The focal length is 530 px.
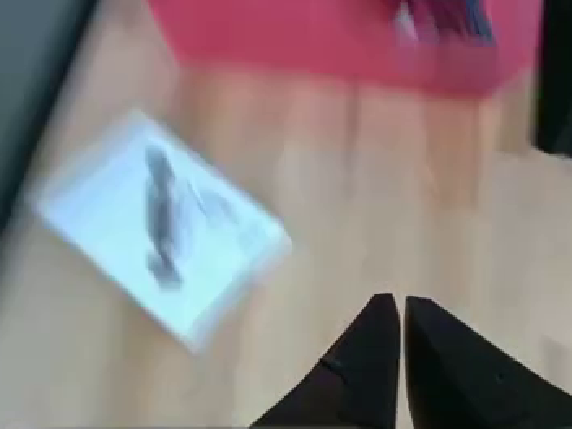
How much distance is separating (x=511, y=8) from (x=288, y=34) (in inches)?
6.46

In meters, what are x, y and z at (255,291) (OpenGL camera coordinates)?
(-0.016, -0.045, -0.310)

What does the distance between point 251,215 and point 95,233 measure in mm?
84

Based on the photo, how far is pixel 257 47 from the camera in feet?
1.213

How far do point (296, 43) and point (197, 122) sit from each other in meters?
0.086

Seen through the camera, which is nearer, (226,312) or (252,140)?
(226,312)

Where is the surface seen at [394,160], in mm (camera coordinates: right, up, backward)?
(72, 36, -350)

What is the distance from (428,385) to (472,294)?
253 millimetres

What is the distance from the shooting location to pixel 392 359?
7.5cm

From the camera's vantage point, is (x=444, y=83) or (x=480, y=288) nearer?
(x=480, y=288)

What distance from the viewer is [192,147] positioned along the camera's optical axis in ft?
1.131

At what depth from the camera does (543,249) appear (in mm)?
329

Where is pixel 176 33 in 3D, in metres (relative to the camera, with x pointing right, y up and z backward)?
(-0.069, 0.116, -0.357)

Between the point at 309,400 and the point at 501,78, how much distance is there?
367 millimetres

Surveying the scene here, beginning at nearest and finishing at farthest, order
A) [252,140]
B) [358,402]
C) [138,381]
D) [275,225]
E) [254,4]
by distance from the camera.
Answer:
1. [358,402]
2. [138,381]
3. [275,225]
4. [252,140]
5. [254,4]

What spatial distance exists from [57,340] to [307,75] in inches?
8.87

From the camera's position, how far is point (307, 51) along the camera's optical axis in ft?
1.200

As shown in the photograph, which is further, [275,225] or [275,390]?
[275,225]

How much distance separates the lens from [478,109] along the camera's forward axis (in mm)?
370

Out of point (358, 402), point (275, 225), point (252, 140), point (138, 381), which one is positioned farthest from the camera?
point (252, 140)

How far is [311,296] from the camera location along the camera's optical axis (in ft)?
1.018

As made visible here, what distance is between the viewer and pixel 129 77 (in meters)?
0.362

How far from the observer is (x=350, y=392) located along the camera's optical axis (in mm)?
65
